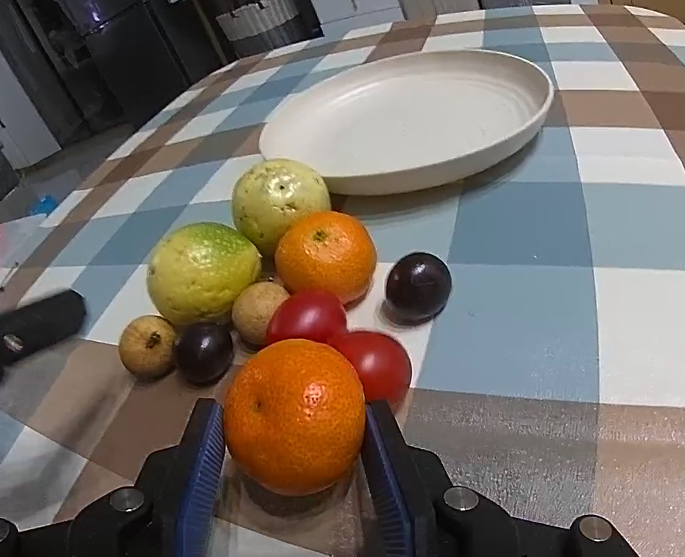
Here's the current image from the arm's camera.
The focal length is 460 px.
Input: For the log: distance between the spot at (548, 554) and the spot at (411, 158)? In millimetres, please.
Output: 244 millimetres
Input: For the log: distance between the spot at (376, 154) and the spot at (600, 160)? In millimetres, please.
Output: 142 millimetres
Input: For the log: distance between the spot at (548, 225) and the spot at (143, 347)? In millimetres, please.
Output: 198 millimetres
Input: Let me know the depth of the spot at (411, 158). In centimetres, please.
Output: 27.7 centimetres
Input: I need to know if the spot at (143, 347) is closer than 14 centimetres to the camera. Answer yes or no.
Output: no
